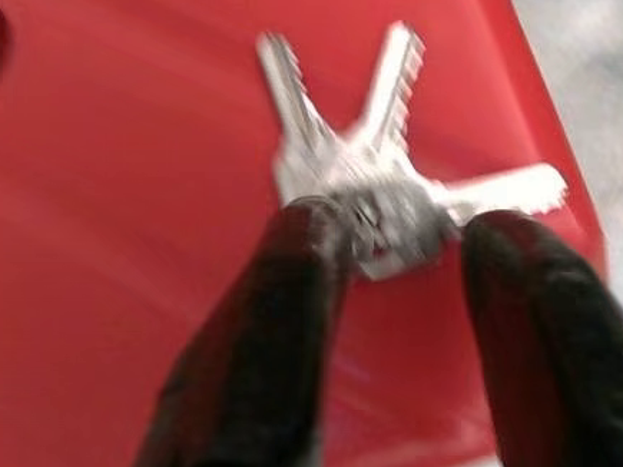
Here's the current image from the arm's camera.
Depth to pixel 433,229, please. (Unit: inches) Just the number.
5
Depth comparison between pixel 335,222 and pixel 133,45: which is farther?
pixel 133,45
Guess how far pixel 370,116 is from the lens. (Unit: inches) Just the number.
5
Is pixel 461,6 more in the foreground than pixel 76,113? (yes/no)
yes
